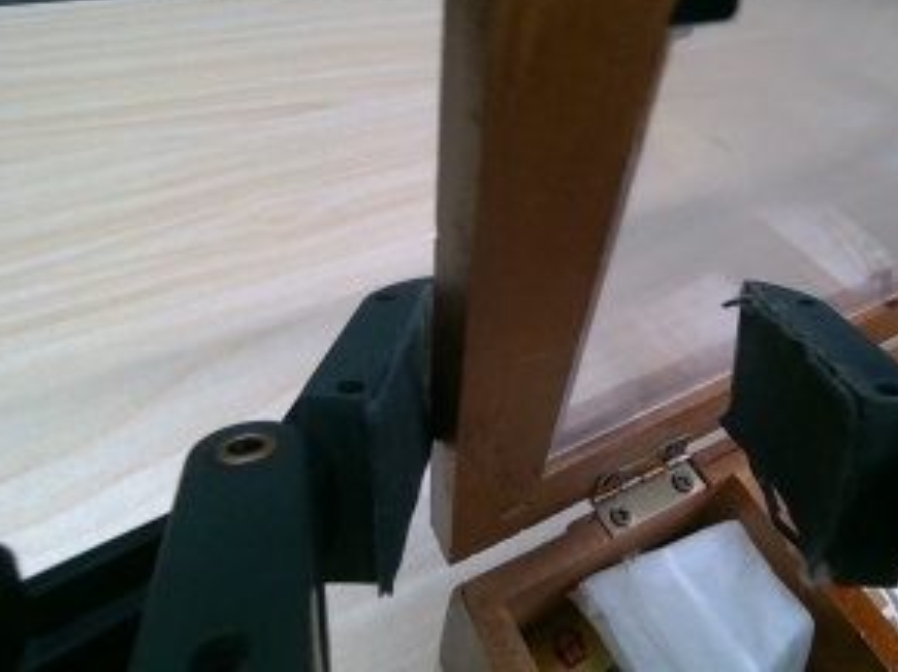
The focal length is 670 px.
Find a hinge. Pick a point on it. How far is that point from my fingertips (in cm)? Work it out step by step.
Where the fingertips would meet: at (589, 345), depth ~ 11.4 cm
Hinge: at (658, 478), depth ~ 13.8 cm
Forward = object depth - fingertip depth = 13.8 - 11.4 = 2.4 cm
Right of the fingertips ~ 1.6 cm
Down from the fingertips ~ 2.9 cm
Distance = sqrt(forward**2 + right**2 + down**2) = sqrt(2.4**2 + 1.6**2 + 2.9**2) = 4.1 cm
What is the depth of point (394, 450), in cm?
7.7
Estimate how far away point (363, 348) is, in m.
0.080
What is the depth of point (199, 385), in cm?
19.0
